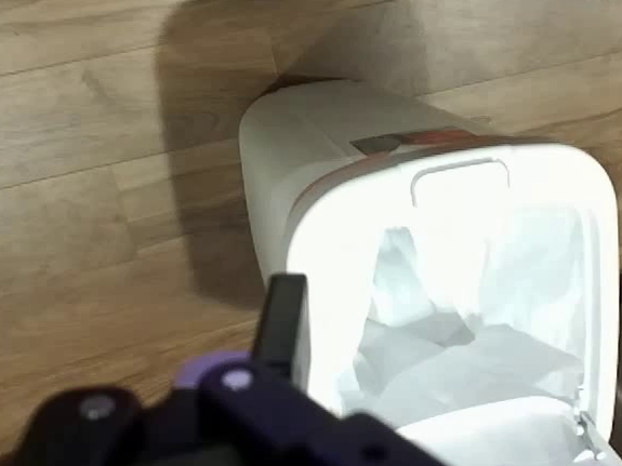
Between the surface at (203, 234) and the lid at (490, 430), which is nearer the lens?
the lid at (490, 430)

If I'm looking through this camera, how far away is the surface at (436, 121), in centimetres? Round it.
84 cm

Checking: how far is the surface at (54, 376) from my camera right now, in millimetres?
1284 mm

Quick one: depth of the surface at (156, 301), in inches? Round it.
50 in

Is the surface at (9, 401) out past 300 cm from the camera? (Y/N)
N

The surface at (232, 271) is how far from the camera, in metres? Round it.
1.29 m

